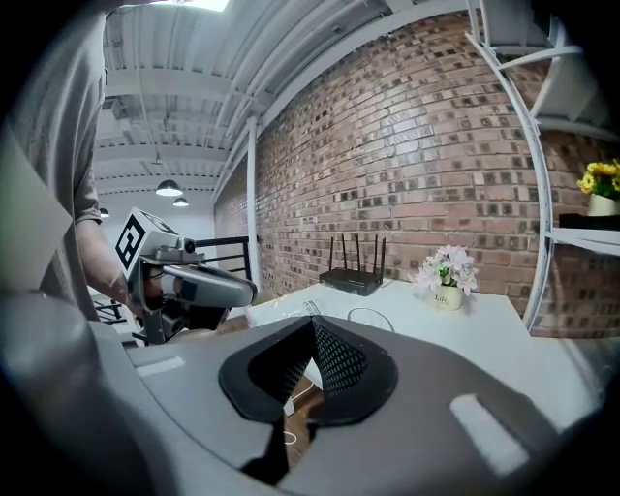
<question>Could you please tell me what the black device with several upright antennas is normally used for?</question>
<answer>It looks like a wireless router, which is normally used to provide a Wi-Fi network connection.</answer>
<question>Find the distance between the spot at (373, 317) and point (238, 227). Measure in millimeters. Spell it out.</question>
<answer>Two thousand eight hundred twenty-four millimetres.</answer>
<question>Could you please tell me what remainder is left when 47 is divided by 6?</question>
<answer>The remainder is 5, because 6 times 7 is 42 and 47 minus 42 is 5.</answer>
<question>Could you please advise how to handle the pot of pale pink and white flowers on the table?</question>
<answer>Please hold it gently by its pot and keep it upright, so that the petals are not crushed.</answer>
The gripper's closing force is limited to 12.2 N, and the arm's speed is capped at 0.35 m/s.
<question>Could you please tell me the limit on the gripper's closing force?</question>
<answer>The gripper's closing force is limited to 12.2 N.</answer>
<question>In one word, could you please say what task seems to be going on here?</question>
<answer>Manipulation</answer>
